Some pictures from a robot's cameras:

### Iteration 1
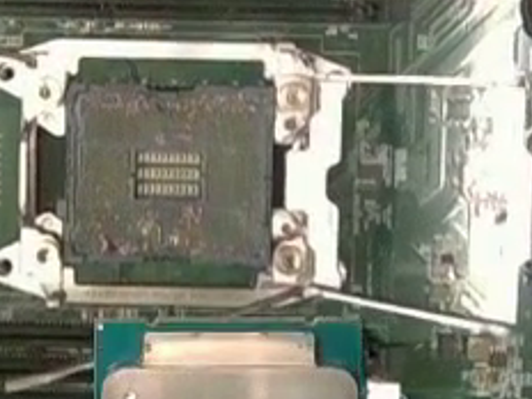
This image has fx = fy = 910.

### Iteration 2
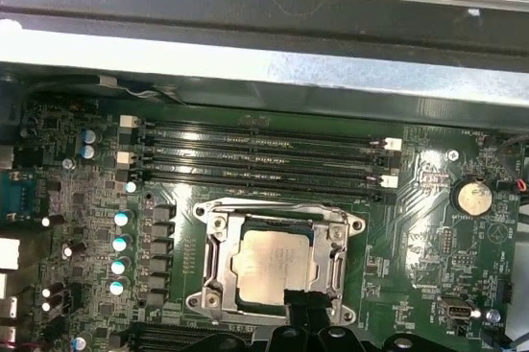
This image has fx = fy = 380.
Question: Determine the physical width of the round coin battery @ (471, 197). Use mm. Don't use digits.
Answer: Twenty-four millimetres.

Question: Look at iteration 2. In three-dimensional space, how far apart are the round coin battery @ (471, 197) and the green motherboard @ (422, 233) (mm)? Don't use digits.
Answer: Thirty-six millimetres.

